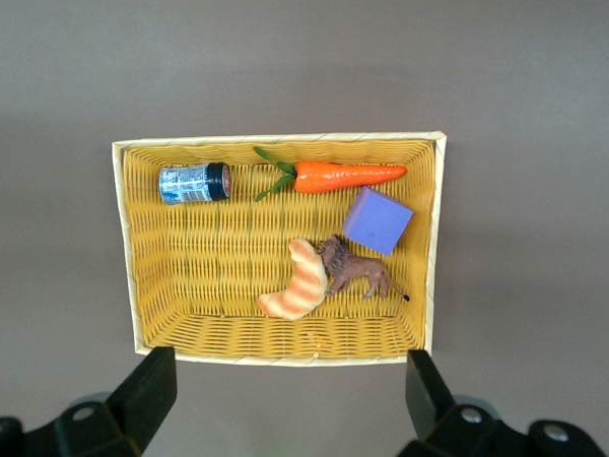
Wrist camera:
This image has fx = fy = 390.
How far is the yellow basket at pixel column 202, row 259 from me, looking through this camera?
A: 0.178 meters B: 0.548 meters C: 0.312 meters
B
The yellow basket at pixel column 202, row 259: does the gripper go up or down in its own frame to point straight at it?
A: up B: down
B
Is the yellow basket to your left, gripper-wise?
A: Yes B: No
A
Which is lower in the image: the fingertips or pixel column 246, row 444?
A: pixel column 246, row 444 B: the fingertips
A
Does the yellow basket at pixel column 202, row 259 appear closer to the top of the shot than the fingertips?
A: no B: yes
B
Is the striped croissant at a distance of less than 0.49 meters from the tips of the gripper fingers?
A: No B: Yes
B
